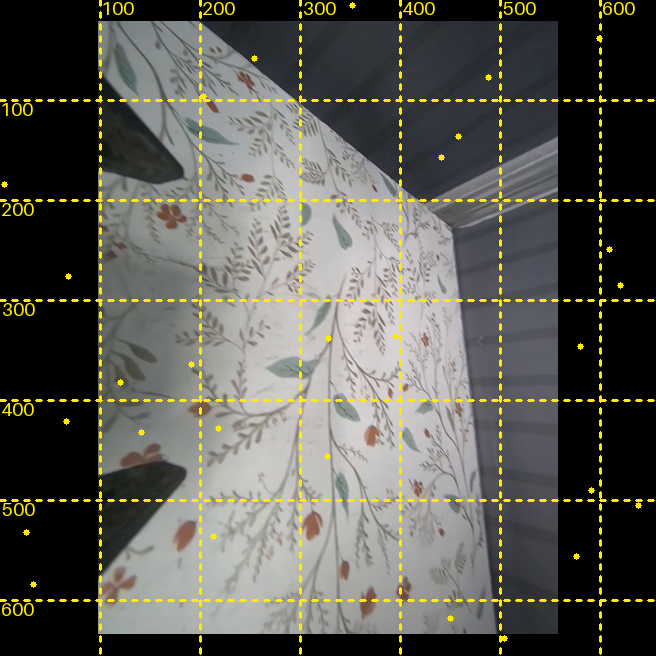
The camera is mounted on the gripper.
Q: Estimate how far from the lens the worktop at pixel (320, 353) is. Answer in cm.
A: Depth: 21.0 cm.
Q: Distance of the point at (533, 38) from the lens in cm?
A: Around 24.2 cm.
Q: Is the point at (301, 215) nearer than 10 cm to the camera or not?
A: No.
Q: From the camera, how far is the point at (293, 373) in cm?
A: Around 19.2 cm.
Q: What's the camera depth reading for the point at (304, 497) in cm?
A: The point at (304, 497) sits about 18.1 cm away.
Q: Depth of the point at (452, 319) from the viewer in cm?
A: I'd say 36.0 cm.
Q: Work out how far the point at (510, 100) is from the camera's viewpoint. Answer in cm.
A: 29.3 cm.
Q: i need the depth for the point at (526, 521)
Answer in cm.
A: Roughly 33.1 cm from the viewpoint.
